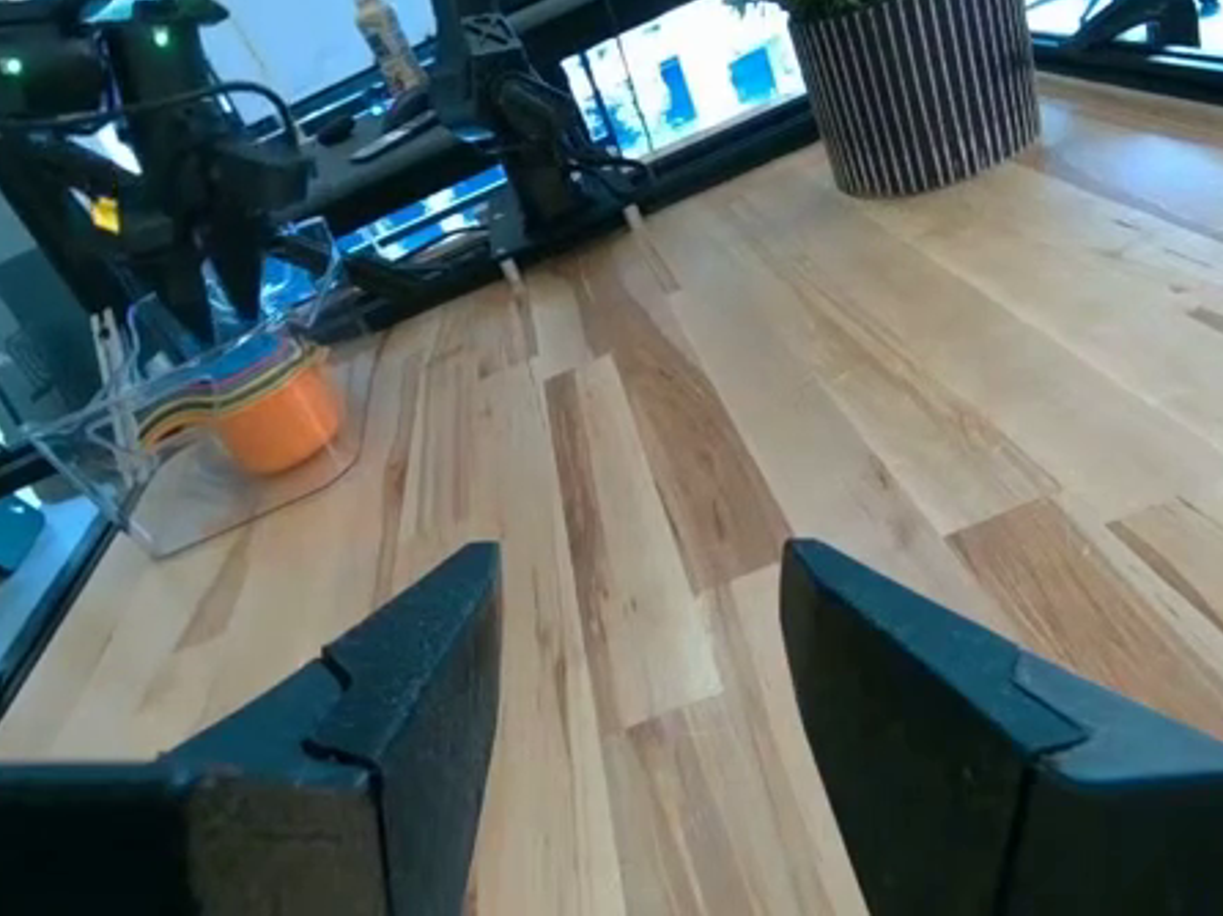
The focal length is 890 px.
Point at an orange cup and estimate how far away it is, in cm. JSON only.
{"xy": [281, 426], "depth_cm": 51.6}
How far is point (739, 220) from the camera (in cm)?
63.7
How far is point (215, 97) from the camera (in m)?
0.569
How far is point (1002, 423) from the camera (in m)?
0.344
